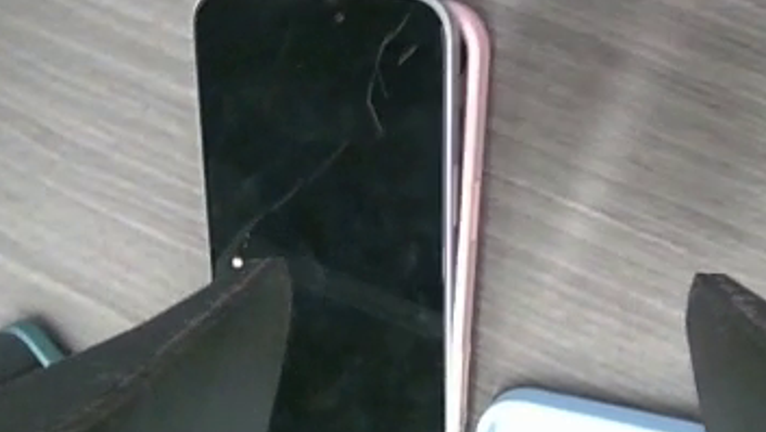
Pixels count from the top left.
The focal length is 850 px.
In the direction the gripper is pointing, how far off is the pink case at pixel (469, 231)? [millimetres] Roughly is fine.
That'd be 63 millimetres.
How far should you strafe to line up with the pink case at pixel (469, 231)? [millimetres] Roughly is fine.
Best guess: 6 millimetres left.
